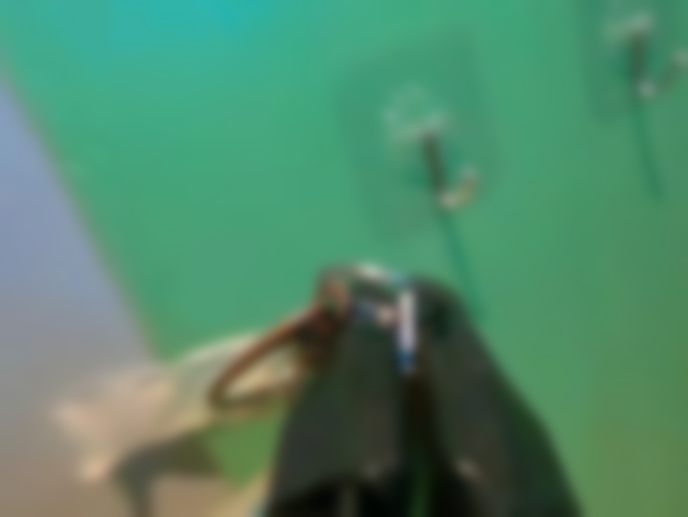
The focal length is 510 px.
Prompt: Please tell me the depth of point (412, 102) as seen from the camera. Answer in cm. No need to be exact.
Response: 17 centimeters.

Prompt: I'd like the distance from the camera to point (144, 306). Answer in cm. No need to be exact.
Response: 15 centimeters.

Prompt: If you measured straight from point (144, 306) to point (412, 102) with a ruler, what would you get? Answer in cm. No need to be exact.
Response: 11 centimeters.

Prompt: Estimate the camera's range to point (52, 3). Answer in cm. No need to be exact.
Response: 12 centimeters.

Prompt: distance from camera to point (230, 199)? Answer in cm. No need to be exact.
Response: 15 centimeters.

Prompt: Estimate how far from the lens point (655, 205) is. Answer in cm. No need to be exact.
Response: 24 centimeters.

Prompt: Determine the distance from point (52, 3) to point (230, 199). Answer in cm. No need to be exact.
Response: 6 centimeters.

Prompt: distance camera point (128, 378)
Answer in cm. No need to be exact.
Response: 15 centimeters.

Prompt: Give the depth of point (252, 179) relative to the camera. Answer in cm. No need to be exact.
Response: 15 centimeters.

